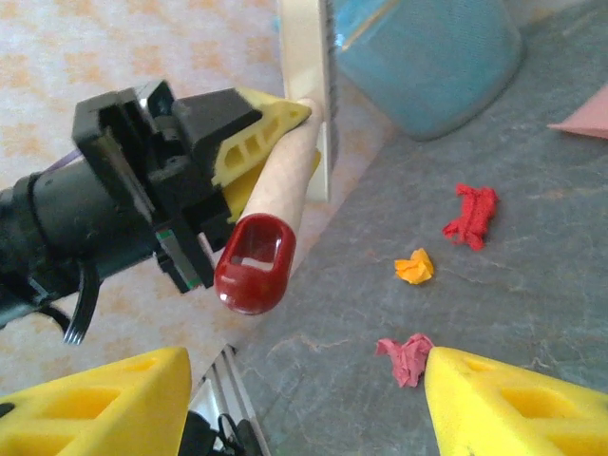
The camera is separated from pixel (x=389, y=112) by 0.577 metres.
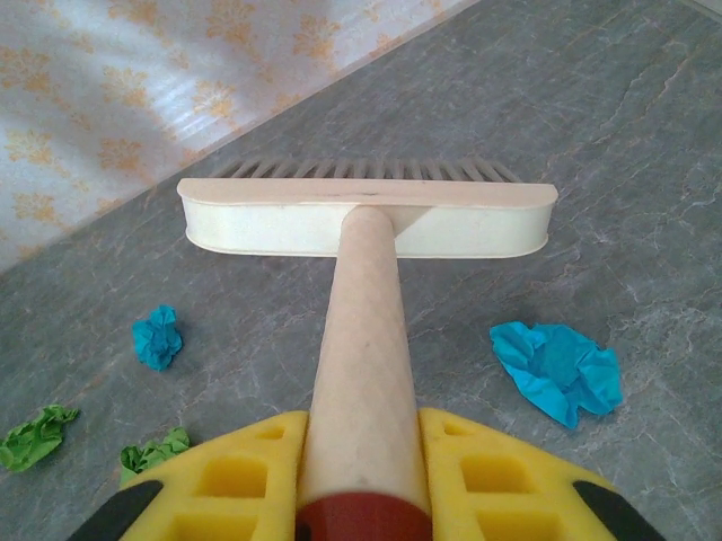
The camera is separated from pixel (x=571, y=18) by 0.404 metres.
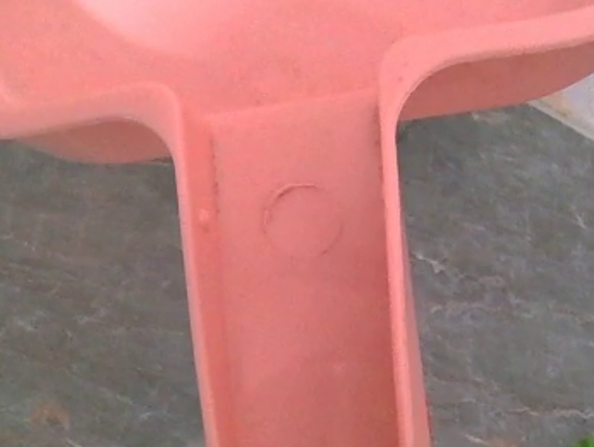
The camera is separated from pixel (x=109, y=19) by 0.124 metres.
